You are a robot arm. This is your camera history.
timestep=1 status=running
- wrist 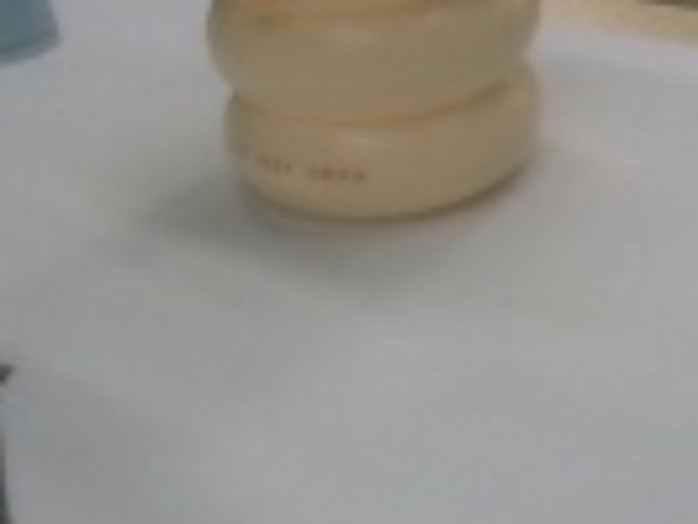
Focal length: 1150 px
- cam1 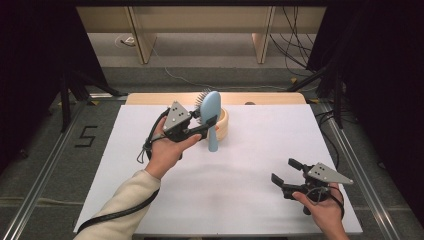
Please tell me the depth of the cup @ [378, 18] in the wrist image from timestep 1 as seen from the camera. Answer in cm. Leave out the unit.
32.0
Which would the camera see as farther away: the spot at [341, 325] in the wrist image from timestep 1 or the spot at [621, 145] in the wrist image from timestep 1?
spot at [621, 145] in the wrist image from timestep 1
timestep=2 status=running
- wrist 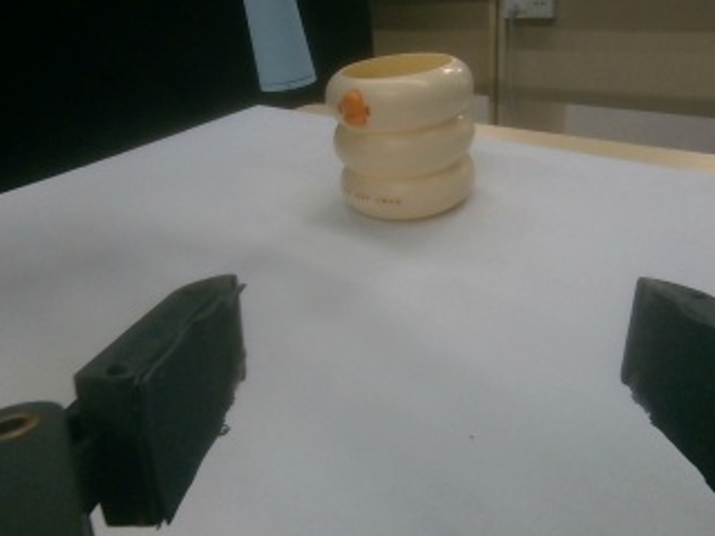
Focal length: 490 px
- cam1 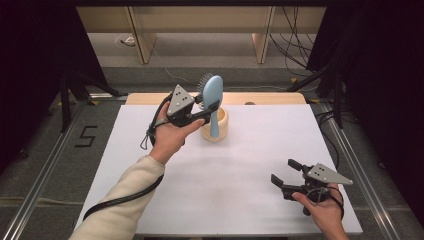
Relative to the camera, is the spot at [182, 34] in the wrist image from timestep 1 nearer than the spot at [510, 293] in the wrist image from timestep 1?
nope
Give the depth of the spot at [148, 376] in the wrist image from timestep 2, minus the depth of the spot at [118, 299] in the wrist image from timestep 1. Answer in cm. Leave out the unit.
-26.3
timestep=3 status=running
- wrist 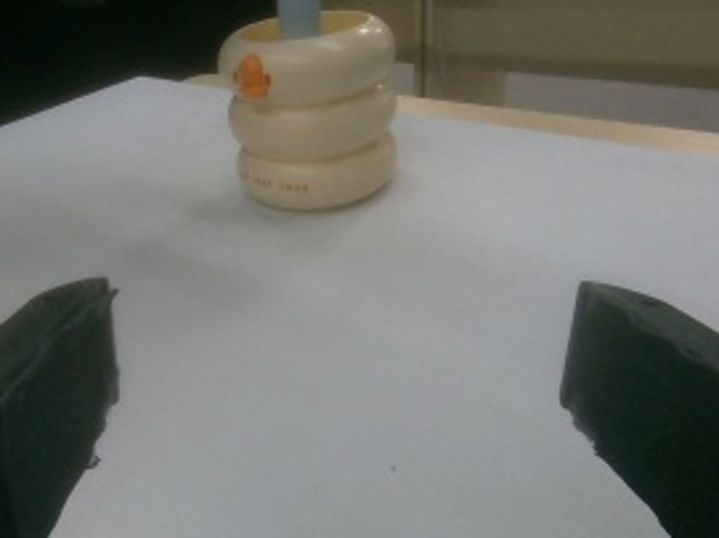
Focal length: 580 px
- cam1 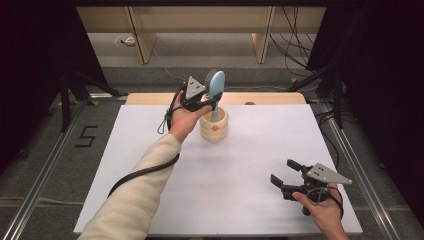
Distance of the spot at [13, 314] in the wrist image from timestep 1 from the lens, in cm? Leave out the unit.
32.8
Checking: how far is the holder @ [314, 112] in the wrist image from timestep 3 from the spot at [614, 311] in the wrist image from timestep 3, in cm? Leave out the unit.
24.8
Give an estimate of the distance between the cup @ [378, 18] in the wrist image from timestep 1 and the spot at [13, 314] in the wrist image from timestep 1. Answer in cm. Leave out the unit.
13.3
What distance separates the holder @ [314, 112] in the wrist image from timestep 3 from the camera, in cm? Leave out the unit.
31.3
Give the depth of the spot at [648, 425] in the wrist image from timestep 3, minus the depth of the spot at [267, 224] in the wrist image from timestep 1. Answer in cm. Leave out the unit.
-27.5
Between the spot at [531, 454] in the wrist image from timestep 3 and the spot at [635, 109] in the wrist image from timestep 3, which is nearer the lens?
spot at [531, 454] in the wrist image from timestep 3
